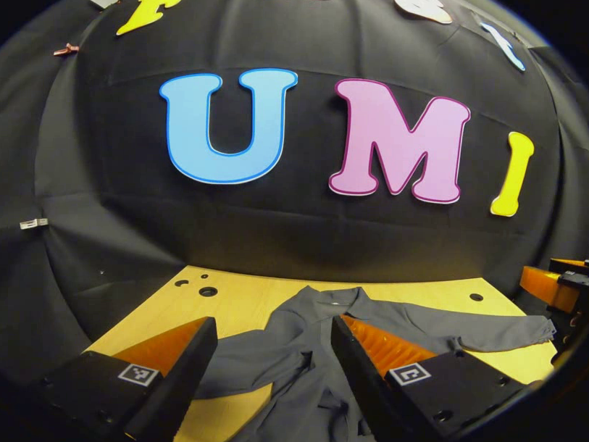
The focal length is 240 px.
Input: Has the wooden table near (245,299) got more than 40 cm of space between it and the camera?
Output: yes
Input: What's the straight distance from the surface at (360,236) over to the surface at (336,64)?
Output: ~48.8 cm
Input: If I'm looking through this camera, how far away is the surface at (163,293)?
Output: ~54.0 cm
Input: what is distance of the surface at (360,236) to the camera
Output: ~58.9 cm
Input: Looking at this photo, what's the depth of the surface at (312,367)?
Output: ~31.7 cm
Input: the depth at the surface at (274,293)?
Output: ~61.1 cm
